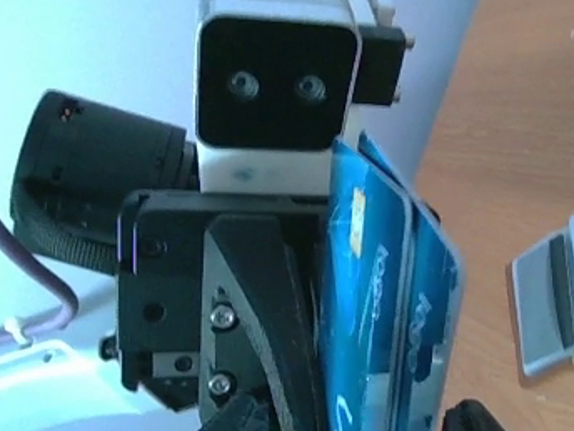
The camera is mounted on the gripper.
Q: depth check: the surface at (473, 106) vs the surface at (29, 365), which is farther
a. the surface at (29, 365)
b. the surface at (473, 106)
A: b
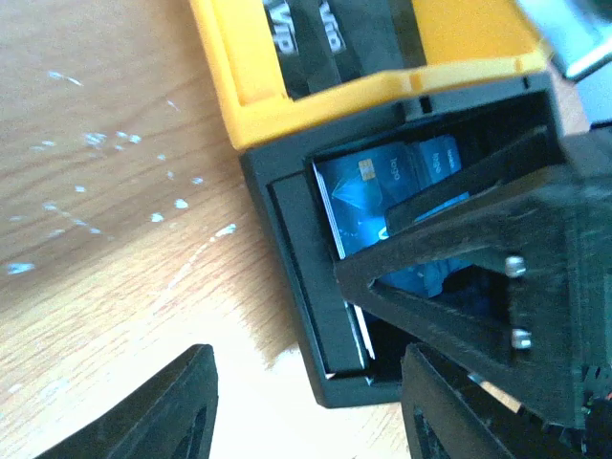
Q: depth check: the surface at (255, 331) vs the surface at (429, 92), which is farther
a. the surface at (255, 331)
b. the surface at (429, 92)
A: a
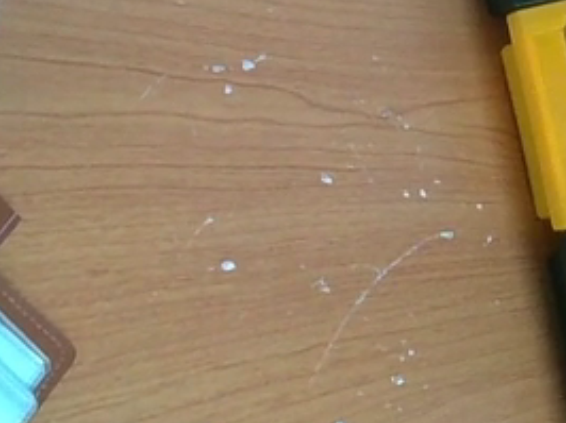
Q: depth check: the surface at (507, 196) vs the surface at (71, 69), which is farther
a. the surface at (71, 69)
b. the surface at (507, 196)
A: b
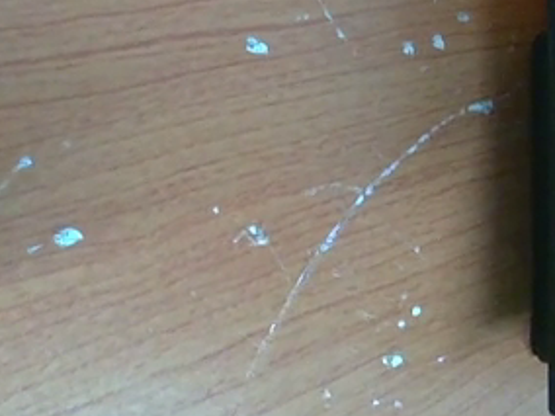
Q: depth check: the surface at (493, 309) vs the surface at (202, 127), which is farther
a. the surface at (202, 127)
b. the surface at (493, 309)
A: b
